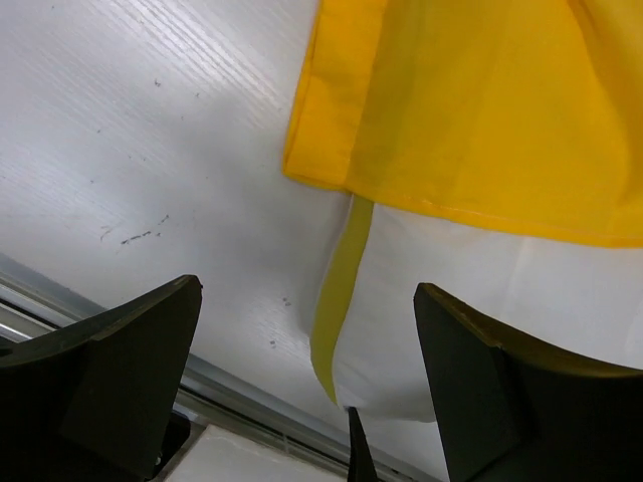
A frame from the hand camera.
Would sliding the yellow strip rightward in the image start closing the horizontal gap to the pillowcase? Yes
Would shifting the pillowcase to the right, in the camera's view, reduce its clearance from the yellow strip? No
